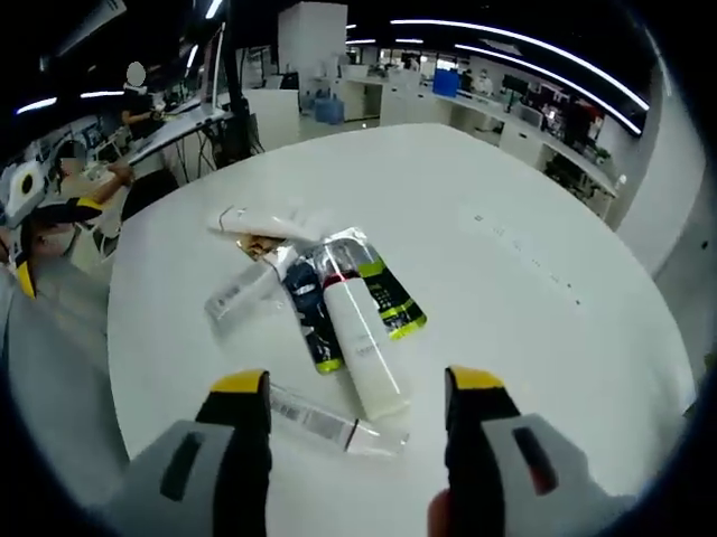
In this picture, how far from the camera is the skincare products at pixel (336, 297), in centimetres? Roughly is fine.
20 cm
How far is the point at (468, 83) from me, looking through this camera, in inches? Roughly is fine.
126 in
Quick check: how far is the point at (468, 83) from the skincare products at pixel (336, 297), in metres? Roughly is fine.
5.30 m
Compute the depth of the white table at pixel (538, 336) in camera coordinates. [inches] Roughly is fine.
8 in
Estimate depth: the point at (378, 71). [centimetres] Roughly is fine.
272 cm
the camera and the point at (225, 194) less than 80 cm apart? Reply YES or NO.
YES
